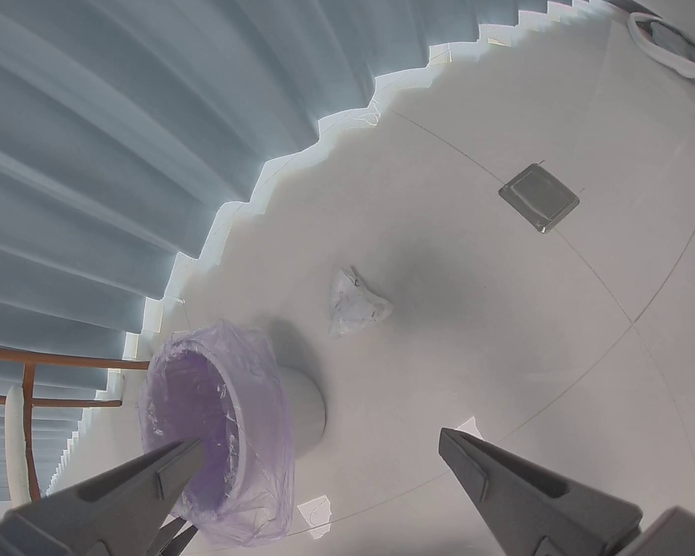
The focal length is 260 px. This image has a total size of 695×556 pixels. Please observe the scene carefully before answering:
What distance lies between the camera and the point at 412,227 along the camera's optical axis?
0.487 m

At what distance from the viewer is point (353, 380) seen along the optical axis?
0.429 m

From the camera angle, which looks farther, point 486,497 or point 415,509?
point 415,509

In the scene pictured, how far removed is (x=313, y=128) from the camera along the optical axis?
0.606 meters

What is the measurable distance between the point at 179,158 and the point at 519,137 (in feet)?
2.447

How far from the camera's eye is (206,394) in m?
0.332

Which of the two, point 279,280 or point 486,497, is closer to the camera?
point 486,497

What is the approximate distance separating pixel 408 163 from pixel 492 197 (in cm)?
19.4

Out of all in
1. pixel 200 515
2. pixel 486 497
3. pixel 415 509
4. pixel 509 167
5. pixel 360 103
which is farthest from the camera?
pixel 360 103

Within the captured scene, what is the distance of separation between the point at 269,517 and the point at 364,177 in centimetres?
63.0

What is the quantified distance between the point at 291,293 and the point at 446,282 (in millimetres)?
312

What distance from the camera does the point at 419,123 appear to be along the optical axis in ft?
1.870

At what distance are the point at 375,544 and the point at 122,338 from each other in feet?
3.366

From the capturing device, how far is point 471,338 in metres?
0.384

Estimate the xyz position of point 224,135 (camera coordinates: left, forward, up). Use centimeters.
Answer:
(28.8, 54.7, 35.6)

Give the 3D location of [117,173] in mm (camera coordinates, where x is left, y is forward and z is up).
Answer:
(500, 423, 253)

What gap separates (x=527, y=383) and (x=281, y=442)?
367mm

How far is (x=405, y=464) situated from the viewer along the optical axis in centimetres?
34.6

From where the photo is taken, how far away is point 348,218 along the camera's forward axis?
0.549 metres

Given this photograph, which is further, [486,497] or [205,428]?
[205,428]

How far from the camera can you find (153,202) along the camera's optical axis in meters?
0.516

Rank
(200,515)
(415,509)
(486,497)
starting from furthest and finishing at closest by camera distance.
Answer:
(415,509), (200,515), (486,497)

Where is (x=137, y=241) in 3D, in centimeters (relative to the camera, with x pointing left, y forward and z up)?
(58.9, 58.9, 12.4)
